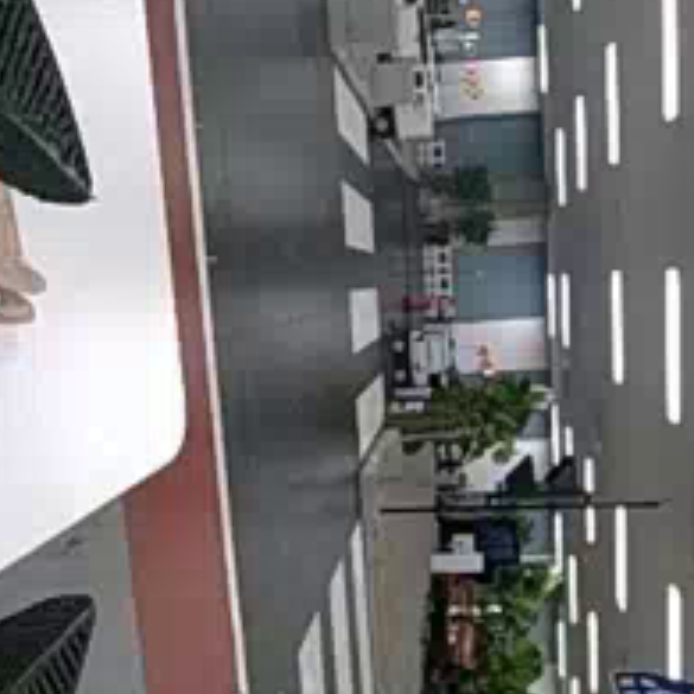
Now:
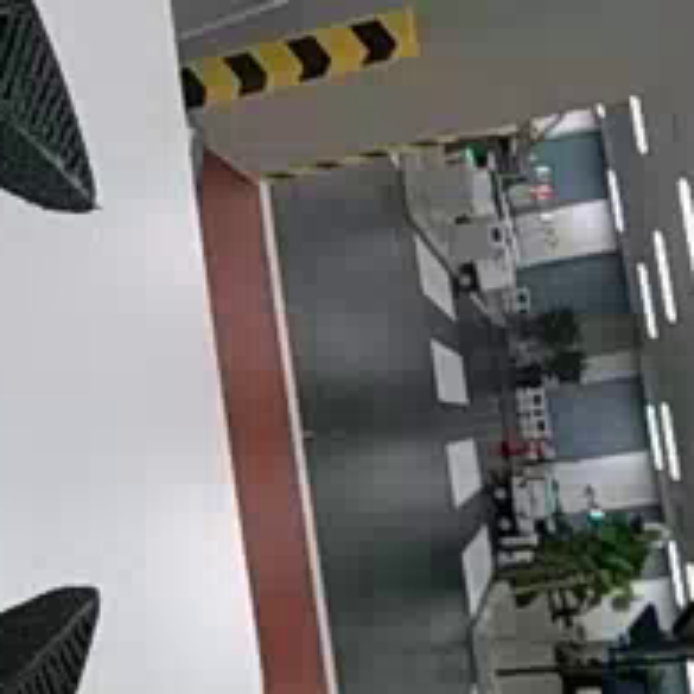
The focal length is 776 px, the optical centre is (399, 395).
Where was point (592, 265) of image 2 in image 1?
[511, 124]
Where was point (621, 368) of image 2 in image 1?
[527, 234]
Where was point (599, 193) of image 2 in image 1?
[527, 49]
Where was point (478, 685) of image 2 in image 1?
[362, 520]
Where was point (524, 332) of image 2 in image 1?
[437, 188]
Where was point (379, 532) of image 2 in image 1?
[277, 366]
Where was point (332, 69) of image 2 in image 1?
out of view
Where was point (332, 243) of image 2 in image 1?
[248, 63]
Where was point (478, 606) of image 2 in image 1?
[368, 449]
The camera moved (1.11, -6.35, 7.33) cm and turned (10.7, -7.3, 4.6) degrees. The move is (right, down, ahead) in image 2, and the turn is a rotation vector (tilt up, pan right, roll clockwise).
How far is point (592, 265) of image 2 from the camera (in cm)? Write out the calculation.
Match in image 1: (511, 124)
Lens distortion: small
With the camera's turn undone = (511, 124) rotated by (-10.7, 7.3, -4.6) degrees = (591, 262)
Shift in y = 262 - 265 = -3 px, too small to triangulate
Depth by eye ≈ 1187.0 cm
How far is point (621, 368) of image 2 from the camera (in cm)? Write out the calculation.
Match in image 1: (527, 234)
Lens distortion: small
With the camera's turn undone = (527, 234) rotated by (-10.7, 7.3, -4.6) degrees = (620, 365)
Shift in y = 365 - 368 = -3 px, too small to triangulate
Depth by eye ≈ 1201.2 cm
